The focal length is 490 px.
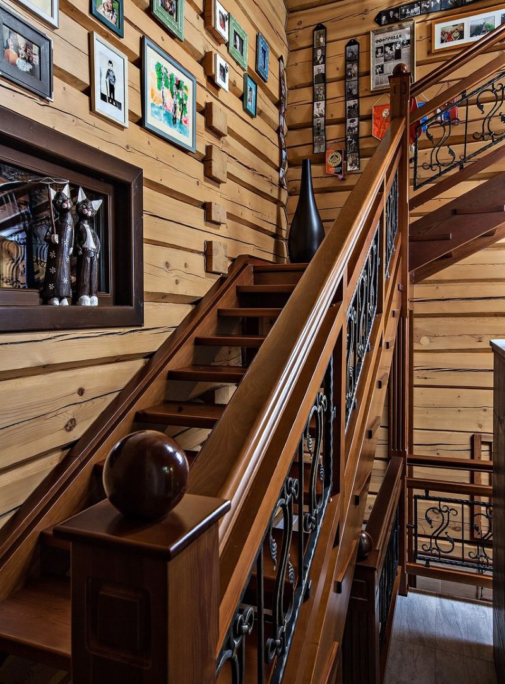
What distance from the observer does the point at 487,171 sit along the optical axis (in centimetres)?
391

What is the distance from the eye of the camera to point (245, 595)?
1587 millimetres

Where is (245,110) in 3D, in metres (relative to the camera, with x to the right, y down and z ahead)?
(-0.05, -1.62, 3.41)

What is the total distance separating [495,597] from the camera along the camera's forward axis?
247 cm

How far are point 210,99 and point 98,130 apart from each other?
3.83ft

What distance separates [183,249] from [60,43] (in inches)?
43.3

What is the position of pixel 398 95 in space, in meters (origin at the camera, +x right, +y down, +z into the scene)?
(0.87, -1.47, 2.91)

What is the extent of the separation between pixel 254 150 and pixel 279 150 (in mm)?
633

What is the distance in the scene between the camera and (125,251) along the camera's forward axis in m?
2.18

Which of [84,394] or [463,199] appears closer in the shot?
[84,394]

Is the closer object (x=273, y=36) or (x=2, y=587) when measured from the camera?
(x=2, y=587)

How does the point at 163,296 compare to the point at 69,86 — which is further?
the point at 163,296

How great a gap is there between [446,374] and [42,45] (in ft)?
11.7

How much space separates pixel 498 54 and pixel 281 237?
2.17 m

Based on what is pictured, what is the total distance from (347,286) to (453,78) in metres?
3.32

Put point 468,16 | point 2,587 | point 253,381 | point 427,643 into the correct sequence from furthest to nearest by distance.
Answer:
point 468,16 > point 427,643 > point 2,587 > point 253,381

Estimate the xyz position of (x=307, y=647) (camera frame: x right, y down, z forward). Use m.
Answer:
(0.14, 0.77, 1.22)

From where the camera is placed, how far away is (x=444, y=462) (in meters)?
3.21

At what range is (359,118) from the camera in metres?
4.14

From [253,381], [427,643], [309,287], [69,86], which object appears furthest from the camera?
[427,643]

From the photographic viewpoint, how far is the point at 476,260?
3.94 meters

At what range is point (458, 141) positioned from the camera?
3.92 metres

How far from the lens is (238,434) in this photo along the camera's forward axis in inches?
30.6
